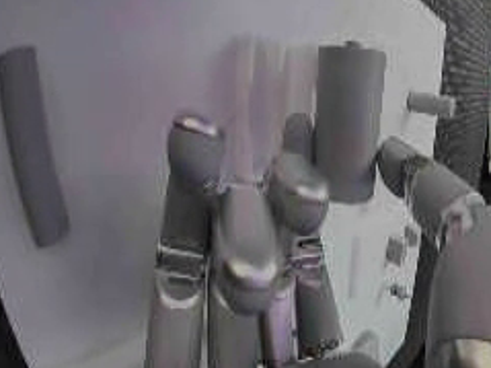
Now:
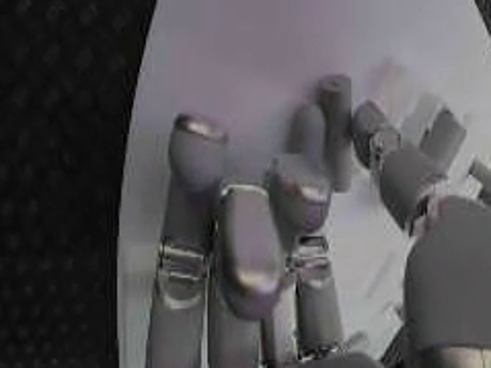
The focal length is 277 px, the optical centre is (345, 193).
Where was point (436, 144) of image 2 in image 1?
[341, 101]
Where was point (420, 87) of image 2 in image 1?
[304, 52]
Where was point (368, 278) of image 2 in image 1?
[345, 276]
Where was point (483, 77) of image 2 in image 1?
[385, 5]
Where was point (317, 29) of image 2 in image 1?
[145, 63]
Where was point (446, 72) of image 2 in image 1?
[333, 21]
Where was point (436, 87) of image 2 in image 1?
[326, 42]
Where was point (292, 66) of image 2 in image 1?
[135, 116]
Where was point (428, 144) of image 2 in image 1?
[333, 106]
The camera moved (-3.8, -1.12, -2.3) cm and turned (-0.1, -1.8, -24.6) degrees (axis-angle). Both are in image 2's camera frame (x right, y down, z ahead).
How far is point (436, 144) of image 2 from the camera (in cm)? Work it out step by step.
Same point in image 1: (341, 101)
Lens distortion: too large to triangulate
Estimated depth ≈ 16.6 cm
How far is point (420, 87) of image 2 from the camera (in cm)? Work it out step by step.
Same point in image 1: (304, 52)
Lens distortion: too large to triangulate
Estimated depth ≈ 16.8 cm
